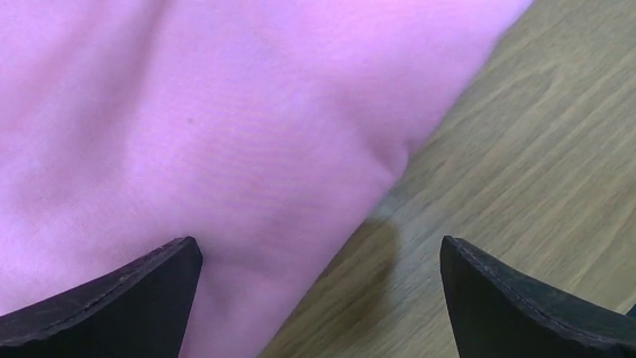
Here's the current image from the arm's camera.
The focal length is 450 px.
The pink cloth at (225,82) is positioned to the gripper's left.
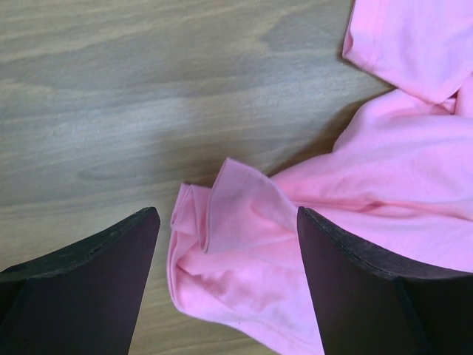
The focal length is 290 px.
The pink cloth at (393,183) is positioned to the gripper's right.
